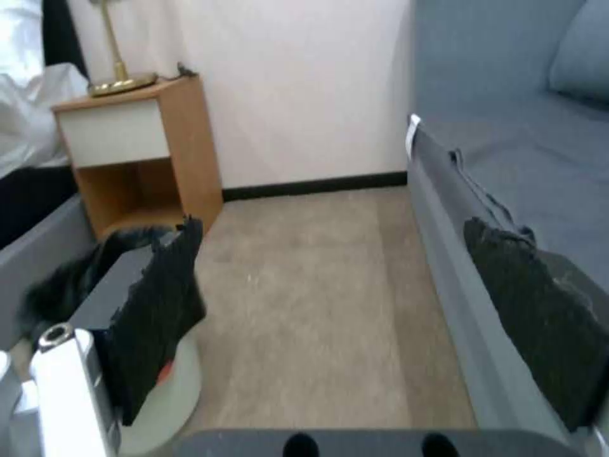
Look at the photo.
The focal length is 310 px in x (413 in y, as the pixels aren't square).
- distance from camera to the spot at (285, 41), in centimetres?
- 118.2 centimetres
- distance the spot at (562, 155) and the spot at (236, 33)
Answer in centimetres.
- 107.9 centimetres
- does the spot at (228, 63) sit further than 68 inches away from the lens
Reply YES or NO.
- NO
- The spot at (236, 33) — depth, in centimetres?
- 119.4 centimetres
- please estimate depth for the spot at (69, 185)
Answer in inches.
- 45.3 inches
